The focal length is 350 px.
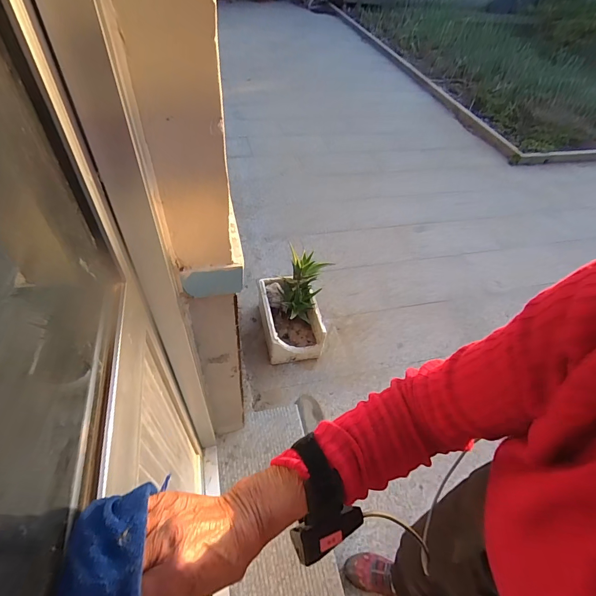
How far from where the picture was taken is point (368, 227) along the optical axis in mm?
2232

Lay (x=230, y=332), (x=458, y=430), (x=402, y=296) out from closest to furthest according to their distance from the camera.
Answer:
(x=458, y=430), (x=230, y=332), (x=402, y=296)

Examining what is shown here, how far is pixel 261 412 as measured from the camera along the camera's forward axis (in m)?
1.25

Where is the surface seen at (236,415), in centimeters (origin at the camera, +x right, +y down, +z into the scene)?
(-19.3, 36.5, 109.1)

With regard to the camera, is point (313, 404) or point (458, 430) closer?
point (458, 430)

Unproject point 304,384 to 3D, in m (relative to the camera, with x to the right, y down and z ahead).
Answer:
(0.026, 0.347, 1.406)

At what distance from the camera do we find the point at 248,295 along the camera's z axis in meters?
1.71

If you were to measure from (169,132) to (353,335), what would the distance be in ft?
4.29

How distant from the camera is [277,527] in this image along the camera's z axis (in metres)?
0.31

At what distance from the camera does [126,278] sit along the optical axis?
0.46 metres

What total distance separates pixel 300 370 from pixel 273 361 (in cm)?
11.7

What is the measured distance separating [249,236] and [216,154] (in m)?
1.65

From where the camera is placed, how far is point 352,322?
1.65 m

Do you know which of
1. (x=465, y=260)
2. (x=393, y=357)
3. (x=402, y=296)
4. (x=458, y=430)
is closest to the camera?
(x=458, y=430)

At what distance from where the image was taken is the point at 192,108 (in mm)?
407

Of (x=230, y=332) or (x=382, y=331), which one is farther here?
(x=382, y=331)

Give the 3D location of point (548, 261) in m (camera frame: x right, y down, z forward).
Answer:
(1.446, -0.212, 2.020)

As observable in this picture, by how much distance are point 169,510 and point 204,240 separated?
0.39 meters

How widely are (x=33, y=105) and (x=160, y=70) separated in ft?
0.45

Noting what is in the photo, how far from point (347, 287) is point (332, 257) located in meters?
0.23

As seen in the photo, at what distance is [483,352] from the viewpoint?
28.6cm

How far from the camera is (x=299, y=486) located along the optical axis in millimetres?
319

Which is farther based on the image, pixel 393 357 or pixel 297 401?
pixel 393 357
